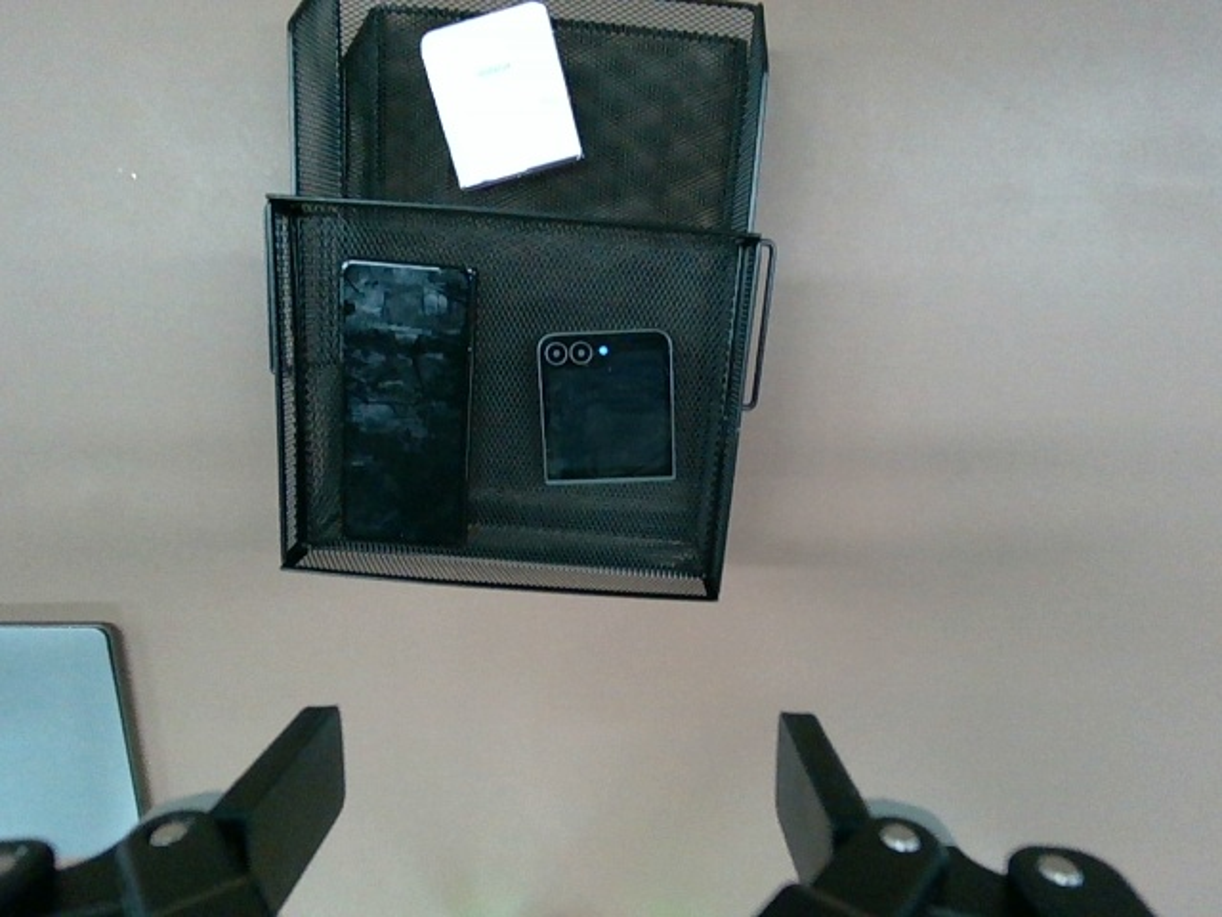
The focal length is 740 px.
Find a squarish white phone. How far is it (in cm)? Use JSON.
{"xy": [503, 92], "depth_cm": 44.8}
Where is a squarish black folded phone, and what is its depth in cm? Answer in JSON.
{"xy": [606, 405], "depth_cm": 39.7}
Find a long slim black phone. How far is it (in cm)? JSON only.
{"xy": [405, 402], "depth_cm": 41.2}
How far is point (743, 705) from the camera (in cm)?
59.6
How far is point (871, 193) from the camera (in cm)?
50.3
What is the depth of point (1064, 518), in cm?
55.7
